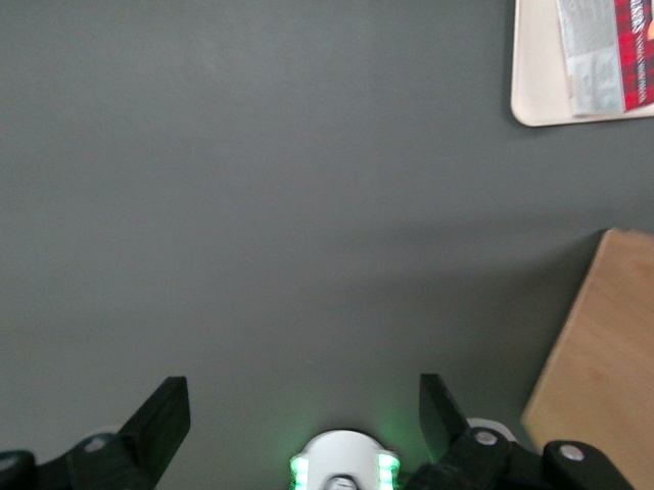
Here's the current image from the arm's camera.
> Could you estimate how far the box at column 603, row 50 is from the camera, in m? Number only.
0.504
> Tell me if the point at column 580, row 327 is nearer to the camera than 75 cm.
Yes
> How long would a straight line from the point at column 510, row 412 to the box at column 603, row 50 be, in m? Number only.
0.573
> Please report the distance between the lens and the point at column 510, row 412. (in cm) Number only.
69.1
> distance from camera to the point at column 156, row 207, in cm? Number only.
59.5
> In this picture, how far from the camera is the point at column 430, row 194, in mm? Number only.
574
